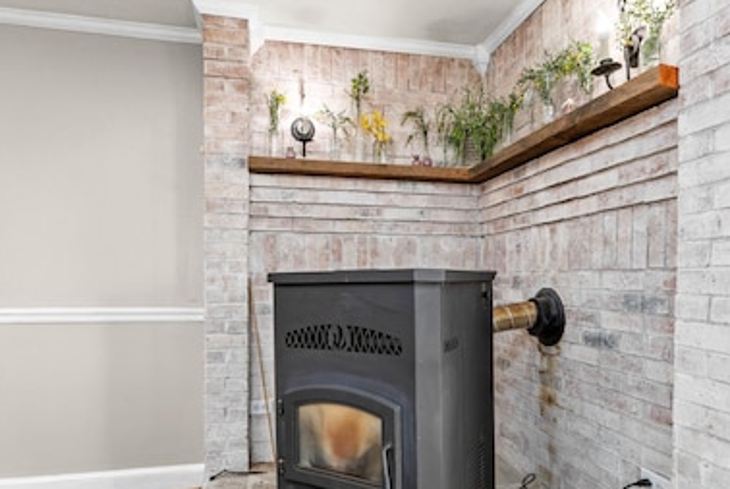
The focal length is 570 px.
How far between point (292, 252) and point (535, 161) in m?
1.29

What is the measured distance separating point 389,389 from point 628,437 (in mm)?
905

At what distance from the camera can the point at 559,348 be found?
7.56 feet

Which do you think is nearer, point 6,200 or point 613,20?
point 613,20

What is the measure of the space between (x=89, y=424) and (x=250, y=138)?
171 centimetres

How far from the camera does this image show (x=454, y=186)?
125 inches

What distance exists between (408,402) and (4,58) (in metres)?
2.81

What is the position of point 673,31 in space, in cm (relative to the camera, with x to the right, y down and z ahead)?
(101, -69, 190)

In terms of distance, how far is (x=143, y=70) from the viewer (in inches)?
124

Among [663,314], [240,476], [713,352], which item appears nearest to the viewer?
[713,352]

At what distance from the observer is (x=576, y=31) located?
96.7 inches

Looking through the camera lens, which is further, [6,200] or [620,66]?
[6,200]

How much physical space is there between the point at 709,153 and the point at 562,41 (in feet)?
4.46

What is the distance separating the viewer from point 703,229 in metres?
1.37

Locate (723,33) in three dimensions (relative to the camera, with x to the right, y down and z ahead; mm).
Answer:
(840, -488, 1358)

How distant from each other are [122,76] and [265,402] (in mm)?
1883

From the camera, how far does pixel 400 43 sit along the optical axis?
329cm

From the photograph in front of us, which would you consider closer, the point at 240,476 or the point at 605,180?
the point at 605,180

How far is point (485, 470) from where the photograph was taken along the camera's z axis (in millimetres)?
1879

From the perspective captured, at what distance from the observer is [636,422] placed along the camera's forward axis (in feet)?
5.95

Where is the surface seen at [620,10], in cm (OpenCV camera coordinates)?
(94, -84, 213)

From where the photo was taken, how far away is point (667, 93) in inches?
65.3

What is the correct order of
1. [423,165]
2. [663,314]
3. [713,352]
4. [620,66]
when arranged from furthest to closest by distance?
[423,165] > [620,66] > [663,314] > [713,352]
